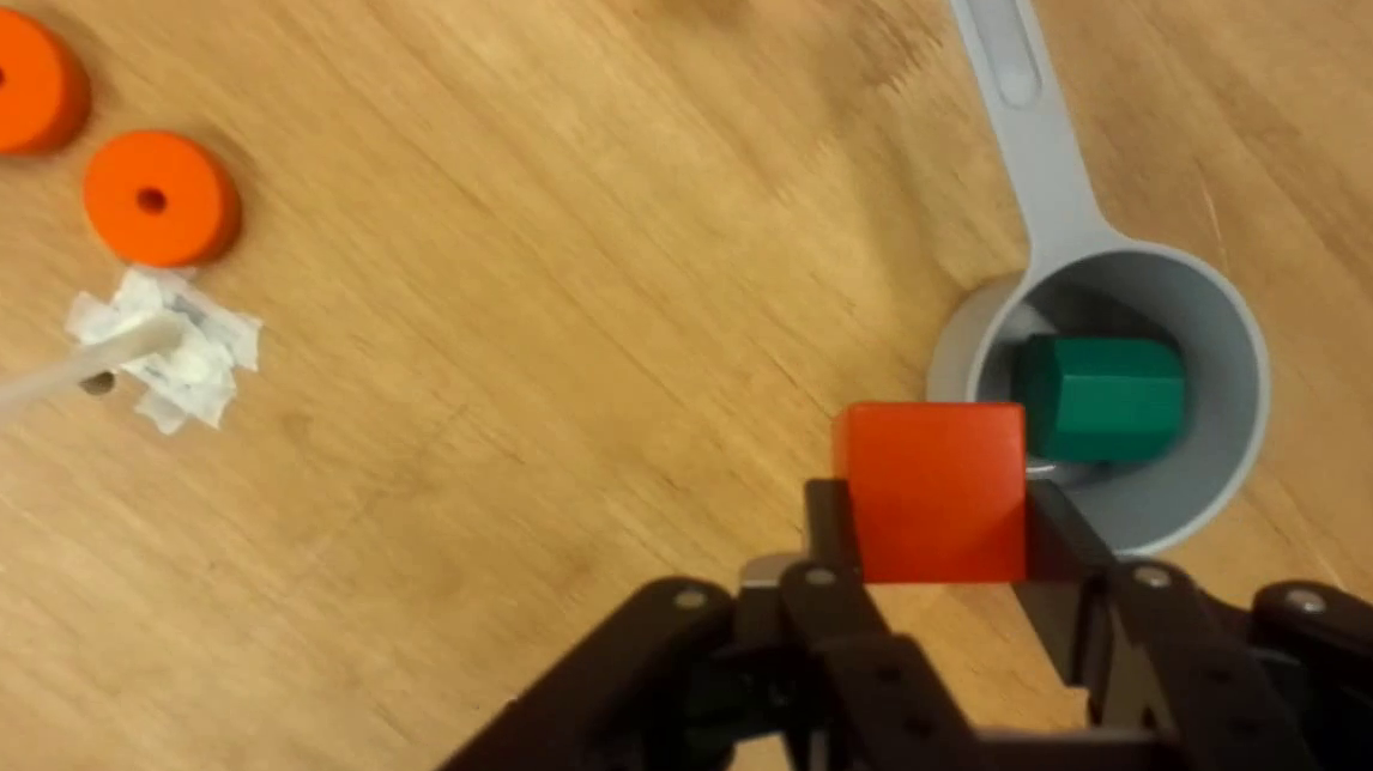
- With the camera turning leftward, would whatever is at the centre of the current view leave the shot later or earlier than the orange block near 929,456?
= later
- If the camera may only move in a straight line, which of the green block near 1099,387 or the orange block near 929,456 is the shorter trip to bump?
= the orange block
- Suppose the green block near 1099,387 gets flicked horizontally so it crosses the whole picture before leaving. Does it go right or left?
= left
